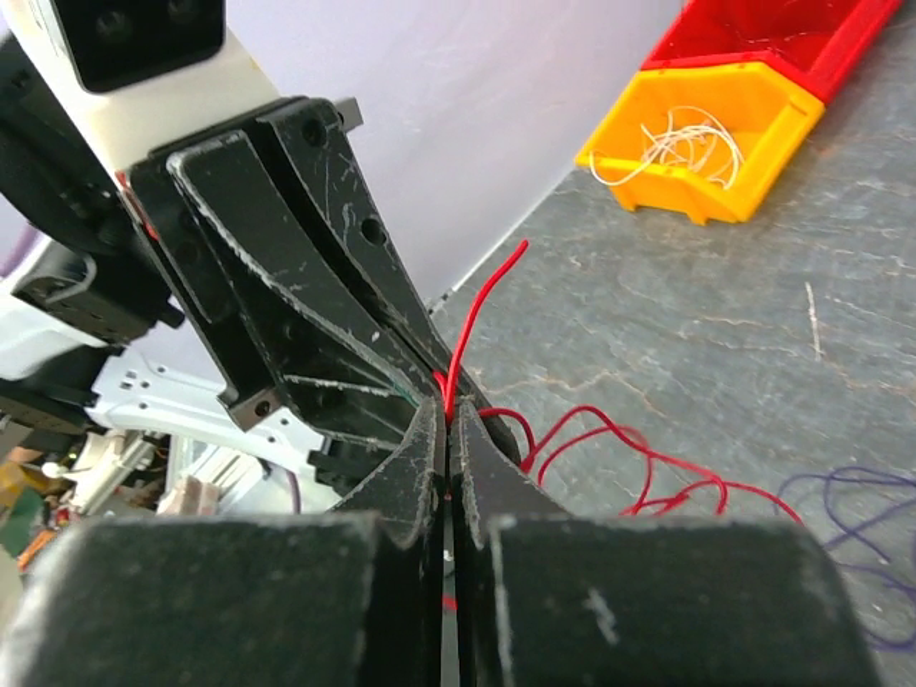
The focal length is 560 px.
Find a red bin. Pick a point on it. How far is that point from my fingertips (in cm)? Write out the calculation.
Where the fingertips would meet: pixel (447, 413), depth ≈ 14.9 cm
Red bin: pixel (809, 35), depth ≈ 54.2 cm
Ahead = object depth - fingertip depth = 54.2 - 14.9 = 39.3 cm
Right of the fingertips ≈ 34.9 cm
Down from the fingertips ≈ -32.1 cm
Straight-line distance = √(ahead² + right² + down²) = √(39.3² + 34.9² + (-32.1)²) = 61.6 cm
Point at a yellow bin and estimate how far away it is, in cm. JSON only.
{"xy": [767, 113], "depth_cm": 49.8}
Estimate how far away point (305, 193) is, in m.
0.162
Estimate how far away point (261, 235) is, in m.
0.152
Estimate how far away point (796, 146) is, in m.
0.466
